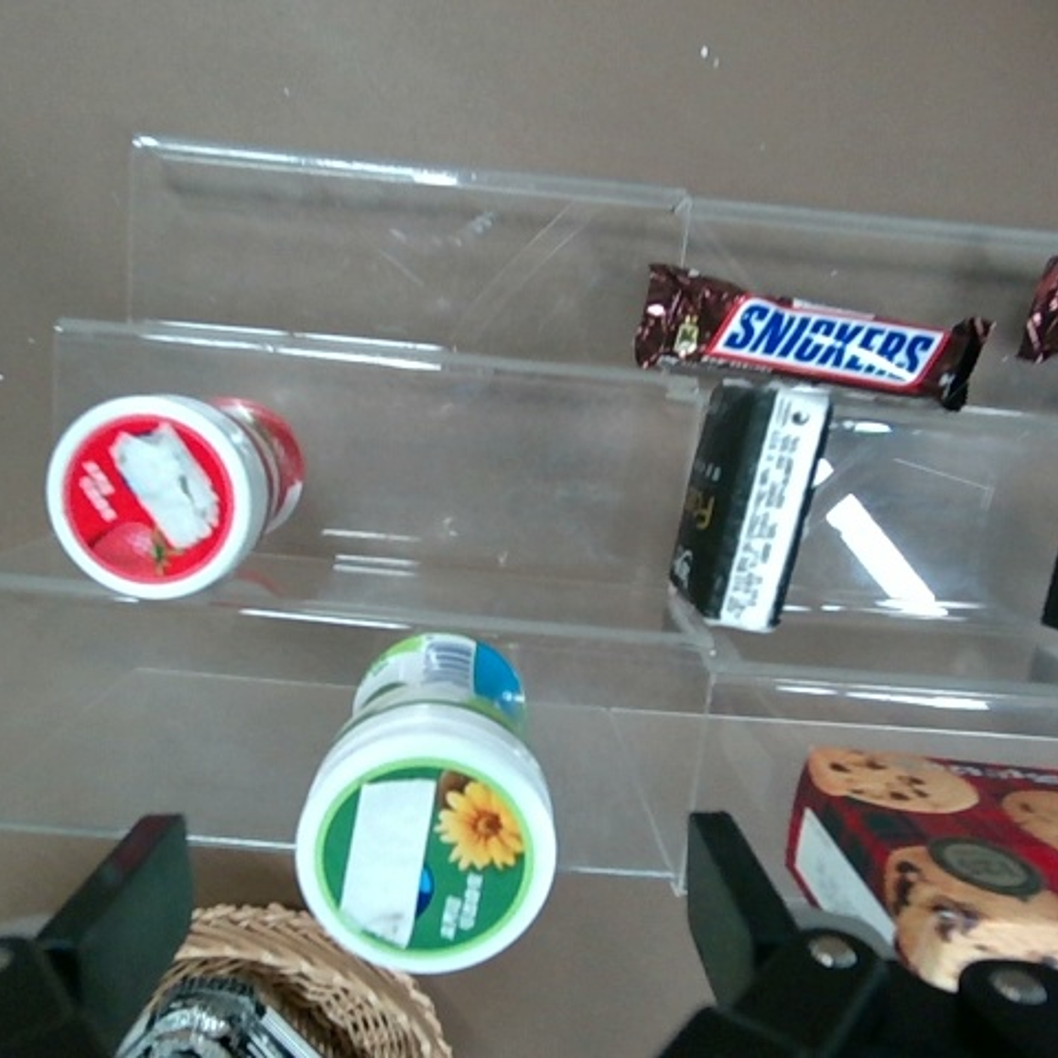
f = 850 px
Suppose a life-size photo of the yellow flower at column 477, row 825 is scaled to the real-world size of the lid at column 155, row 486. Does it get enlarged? Yes
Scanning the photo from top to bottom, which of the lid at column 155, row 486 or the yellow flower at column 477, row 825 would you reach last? The yellow flower
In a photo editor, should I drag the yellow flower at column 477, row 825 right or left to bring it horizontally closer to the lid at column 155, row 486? Left
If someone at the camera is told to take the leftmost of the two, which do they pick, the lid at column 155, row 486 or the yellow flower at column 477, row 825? The lid
